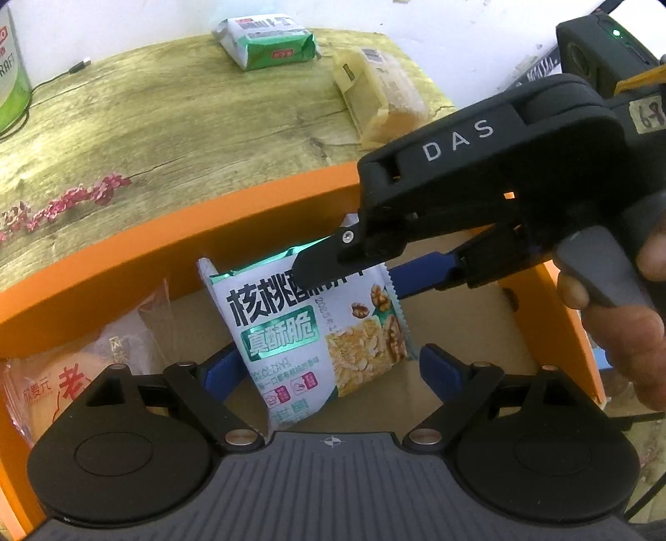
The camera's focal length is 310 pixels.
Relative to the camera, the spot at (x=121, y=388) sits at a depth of 7.5 centimeters.
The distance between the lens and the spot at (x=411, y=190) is 7.3 centimeters.
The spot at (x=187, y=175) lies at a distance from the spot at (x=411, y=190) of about 16.7 centimeters.
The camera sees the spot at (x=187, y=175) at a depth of 18.4 centimeters.
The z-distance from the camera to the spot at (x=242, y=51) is 21.5 centimeters.
